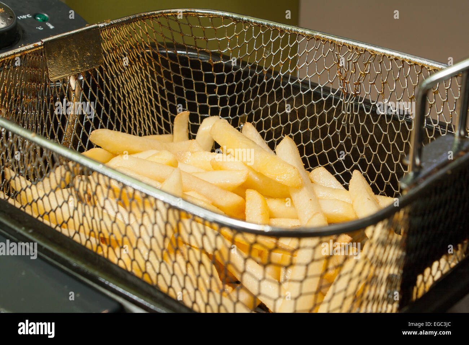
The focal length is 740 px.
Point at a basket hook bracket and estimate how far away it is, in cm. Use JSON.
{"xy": [73, 52], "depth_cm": 51.9}
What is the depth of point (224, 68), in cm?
57.2
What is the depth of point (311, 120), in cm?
53.9
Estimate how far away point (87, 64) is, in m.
0.53
